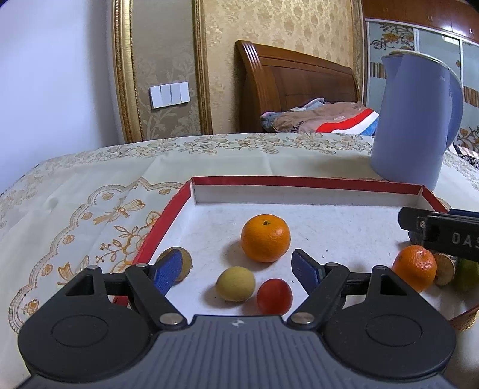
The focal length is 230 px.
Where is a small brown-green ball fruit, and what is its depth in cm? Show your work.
Pixel: (235, 284)
Edge pixels: (215, 284), (255, 284)
Size in the image = 255 − 215 = 40 px
Physical size ≈ 2.8 cm
Depth = focal length × physical size / size in the image = 230 × 2.8 / 40 = 16.1 cm
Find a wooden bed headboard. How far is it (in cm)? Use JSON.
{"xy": [283, 79], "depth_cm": 115.5}
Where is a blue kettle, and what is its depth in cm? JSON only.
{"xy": [404, 143], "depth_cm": 27.7}
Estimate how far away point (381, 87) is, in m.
2.556
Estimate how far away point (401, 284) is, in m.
0.069
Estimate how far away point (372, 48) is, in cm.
234.1
